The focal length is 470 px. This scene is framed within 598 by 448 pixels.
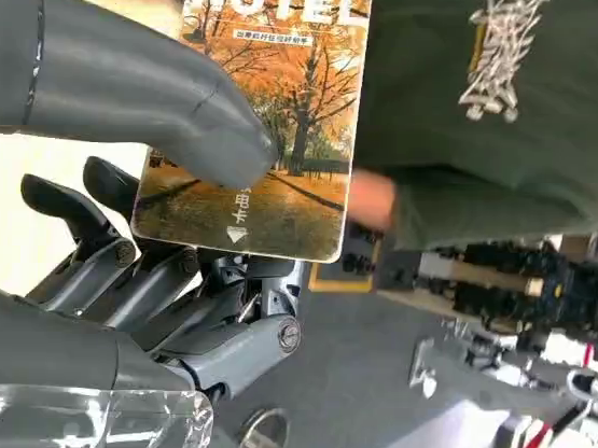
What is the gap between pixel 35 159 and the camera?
347mm

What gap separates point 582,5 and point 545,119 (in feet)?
0.45

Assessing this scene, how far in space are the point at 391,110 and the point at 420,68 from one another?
67 mm

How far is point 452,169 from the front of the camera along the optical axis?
65.9cm

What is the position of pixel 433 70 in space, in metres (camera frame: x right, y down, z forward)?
(0.182, -0.209, 0.653)

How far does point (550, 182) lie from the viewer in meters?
0.59

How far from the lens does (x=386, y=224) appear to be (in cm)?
69.1

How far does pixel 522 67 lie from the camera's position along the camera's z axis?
60.3 cm

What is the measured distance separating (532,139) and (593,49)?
4.58 inches

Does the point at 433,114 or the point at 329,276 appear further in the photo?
the point at 329,276

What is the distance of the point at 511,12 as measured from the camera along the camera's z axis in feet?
2.02

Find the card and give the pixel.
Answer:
(268, 99)

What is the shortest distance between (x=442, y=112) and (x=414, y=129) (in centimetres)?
4.2

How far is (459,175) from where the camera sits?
25.72 inches

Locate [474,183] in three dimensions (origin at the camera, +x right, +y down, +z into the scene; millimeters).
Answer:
(230, -53, 637)

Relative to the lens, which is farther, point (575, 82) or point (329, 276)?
point (329, 276)

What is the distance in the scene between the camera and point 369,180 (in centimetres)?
68.8
